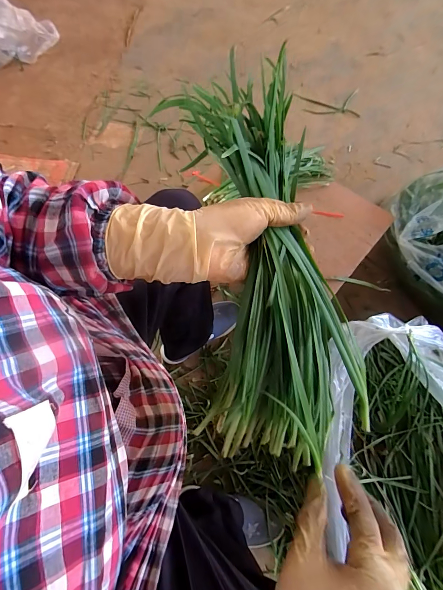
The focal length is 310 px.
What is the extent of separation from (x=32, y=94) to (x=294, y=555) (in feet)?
5.62

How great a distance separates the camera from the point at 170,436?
14.18 inches

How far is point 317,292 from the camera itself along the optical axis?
29.4 centimetres

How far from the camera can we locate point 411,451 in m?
0.68

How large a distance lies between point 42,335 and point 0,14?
1.71m

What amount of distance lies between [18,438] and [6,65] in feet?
5.83

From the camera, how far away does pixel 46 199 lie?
267mm

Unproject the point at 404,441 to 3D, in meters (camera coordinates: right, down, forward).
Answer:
(0.405, 0.324, 0.686)

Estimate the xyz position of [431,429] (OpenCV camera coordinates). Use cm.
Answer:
(46.0, 29.5, 68.0)

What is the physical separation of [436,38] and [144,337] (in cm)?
193.1

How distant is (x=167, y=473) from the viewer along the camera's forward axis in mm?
363

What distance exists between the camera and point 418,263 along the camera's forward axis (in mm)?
730

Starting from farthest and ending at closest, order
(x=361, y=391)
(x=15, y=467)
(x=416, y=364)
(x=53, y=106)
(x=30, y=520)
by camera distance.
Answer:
1. (x=53, y=106)
2. (x=416, y=364)
3. (x=361, y=391)
4. (x=30, y=520)
5. (x=15, y=467)

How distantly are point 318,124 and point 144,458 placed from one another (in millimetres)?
1271

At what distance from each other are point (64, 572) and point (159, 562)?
0.24 metres

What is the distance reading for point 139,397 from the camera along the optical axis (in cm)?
33.9

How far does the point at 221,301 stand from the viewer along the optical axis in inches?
34.84

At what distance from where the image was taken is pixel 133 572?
0.35 meters

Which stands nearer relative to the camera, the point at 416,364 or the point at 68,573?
the point at 68,573

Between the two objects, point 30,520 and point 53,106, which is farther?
point 53,106

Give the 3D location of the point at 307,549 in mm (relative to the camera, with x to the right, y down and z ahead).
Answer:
(63, 186, 227)

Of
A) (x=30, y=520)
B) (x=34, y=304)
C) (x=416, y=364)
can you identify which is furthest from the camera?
(x=416, y=364)
